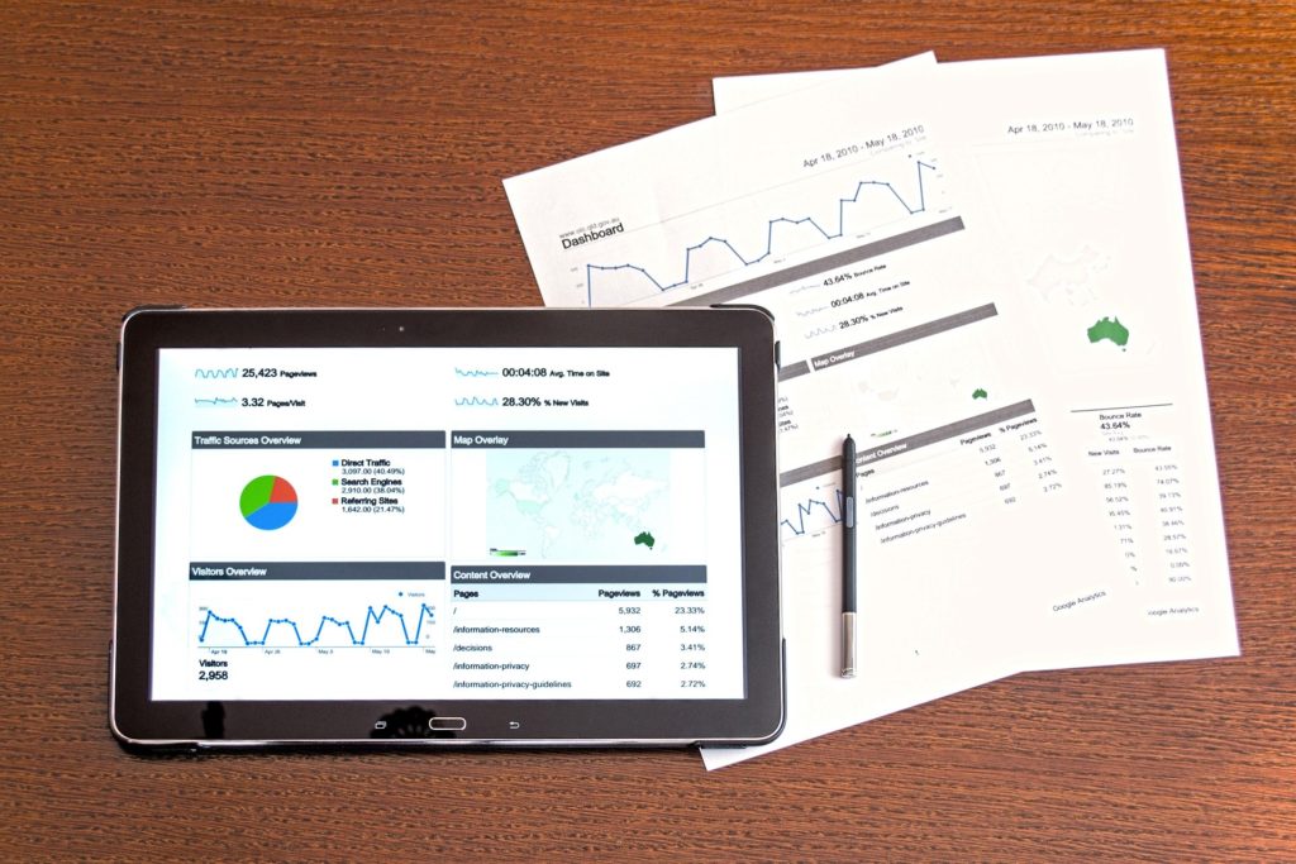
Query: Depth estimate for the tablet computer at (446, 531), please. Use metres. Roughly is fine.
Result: 0.59 m
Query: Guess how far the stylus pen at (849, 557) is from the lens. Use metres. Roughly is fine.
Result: 0.60 m
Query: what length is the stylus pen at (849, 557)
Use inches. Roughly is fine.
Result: 4 in
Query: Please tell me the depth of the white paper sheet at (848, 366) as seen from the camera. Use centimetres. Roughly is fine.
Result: 62 cm
